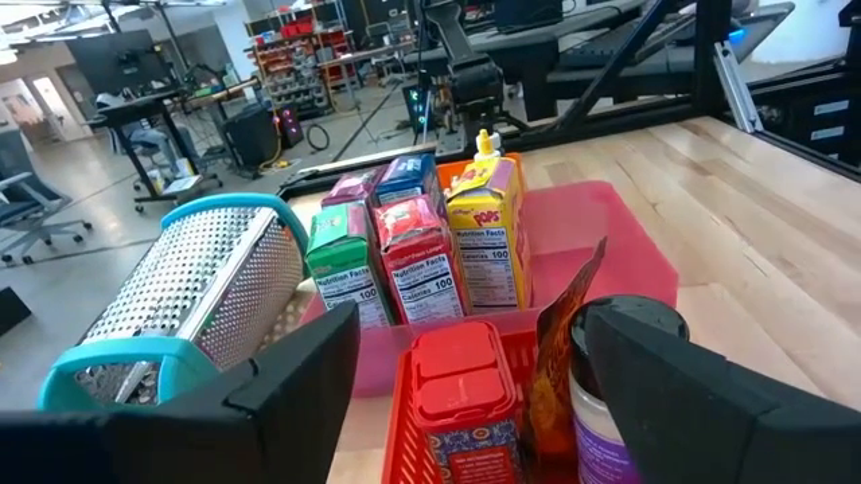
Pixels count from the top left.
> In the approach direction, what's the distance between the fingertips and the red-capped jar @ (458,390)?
~6.6cm.
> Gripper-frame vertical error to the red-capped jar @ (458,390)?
7.3cm down.
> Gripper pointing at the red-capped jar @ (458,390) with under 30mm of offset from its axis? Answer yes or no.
No.
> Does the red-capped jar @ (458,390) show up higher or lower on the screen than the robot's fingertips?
Lower.
